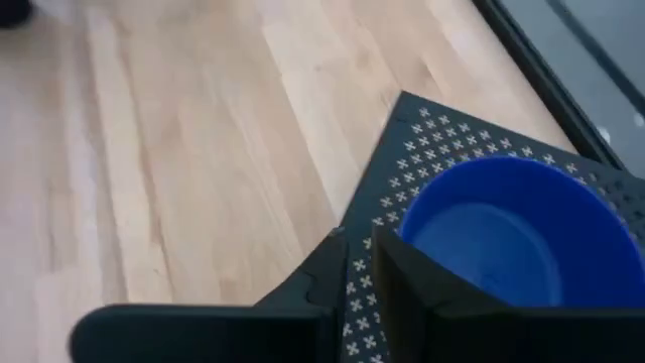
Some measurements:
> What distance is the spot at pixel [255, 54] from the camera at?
Looks like 17.8 inches.
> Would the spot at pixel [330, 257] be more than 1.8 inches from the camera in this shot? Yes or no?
Yes
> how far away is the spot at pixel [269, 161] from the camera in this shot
Roughly 15.6 inches from the viewpoint.
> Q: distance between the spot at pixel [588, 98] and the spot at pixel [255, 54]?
That's roughly 17.4 inches.
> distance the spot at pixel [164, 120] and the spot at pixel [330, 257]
I get 16.0 inches.
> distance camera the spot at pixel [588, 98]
16.4 inches or so.
